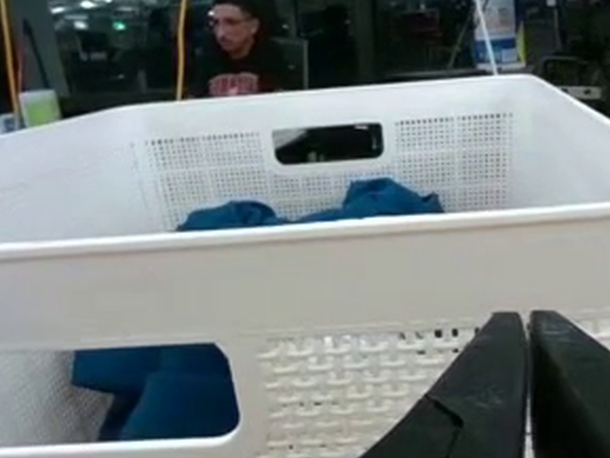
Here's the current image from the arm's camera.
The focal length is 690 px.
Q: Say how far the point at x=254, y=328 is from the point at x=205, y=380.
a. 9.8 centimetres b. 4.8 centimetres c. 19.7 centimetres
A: c. 19.7 centimetres
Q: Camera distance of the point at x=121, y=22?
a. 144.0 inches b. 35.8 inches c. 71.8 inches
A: a. 144.0 inches
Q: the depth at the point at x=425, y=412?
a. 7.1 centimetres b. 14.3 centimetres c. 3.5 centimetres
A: a. 7.1 centimetres
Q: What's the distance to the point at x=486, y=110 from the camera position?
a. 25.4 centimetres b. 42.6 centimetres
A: b. 42.6 centimetres
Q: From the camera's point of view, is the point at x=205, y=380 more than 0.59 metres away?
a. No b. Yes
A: a. No
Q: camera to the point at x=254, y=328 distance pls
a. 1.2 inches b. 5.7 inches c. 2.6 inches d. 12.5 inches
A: b. 5.7 inches
